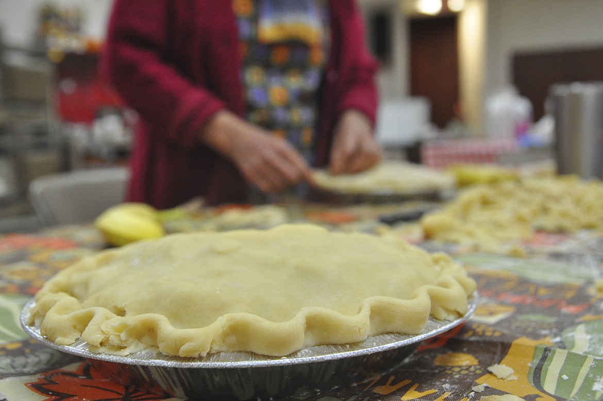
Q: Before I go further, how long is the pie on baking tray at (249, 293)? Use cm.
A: 23.0 cm
